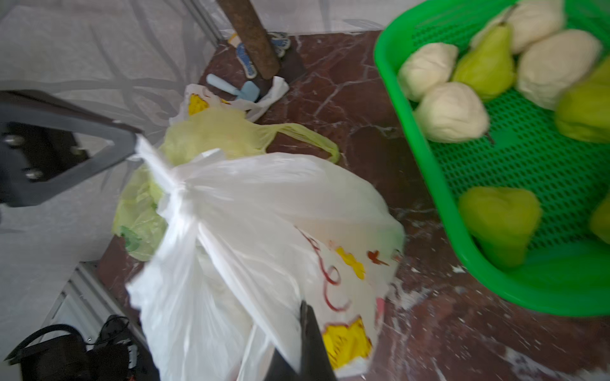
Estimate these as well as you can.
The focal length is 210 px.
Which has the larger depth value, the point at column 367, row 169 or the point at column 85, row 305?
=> the point at column 85, row 305
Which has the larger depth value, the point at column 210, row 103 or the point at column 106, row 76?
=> the point at column 106, row 76
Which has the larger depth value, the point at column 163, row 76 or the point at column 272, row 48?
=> the point at column 163, row 76
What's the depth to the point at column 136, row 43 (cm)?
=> 54.8 centimetres
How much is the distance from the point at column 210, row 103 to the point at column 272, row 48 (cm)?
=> 19.8 centimetres
